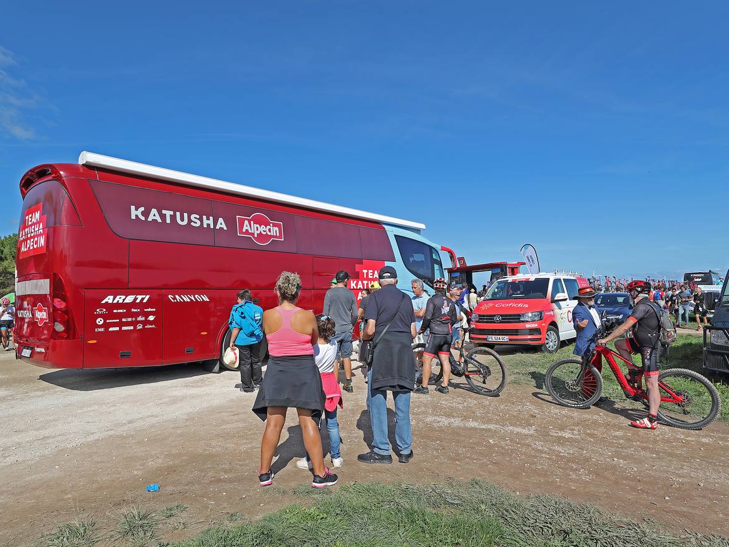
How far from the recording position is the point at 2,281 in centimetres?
4211

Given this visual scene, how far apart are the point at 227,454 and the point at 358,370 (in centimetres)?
549

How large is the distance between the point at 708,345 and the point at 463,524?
287 inches

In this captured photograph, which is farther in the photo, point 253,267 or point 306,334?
point 253,267

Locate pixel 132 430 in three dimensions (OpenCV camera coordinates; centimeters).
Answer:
(-302, 205, 600)

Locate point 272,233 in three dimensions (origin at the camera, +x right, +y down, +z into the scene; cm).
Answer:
(-214, -94, 1071)

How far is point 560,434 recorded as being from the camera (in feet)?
18.9

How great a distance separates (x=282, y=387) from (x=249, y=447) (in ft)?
5.61

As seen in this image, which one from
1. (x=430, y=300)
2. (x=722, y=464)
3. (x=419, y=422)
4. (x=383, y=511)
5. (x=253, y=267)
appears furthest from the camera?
(x=253, y=267)

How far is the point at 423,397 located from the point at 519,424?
68.9 inches

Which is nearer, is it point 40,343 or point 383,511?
point 383,511

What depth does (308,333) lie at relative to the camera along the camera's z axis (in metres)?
3.98

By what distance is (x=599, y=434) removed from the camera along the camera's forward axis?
5748 mm

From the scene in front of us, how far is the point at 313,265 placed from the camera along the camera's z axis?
37.8 ft

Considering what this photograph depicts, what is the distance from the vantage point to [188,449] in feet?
17.0

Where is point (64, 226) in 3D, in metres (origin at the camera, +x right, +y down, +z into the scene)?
(-5.05, -0.79, 7.70)

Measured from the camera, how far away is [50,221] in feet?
25.9

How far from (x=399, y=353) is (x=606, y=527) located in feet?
7.20

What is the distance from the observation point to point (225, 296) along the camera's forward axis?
9.63 m

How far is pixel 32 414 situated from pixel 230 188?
550 cm

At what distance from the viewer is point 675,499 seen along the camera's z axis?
3932 millimetres

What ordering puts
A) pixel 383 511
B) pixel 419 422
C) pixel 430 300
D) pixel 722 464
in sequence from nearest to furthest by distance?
pixel 383 511 → pixel 722 464 → pixel 419 422 → pixel 430 300
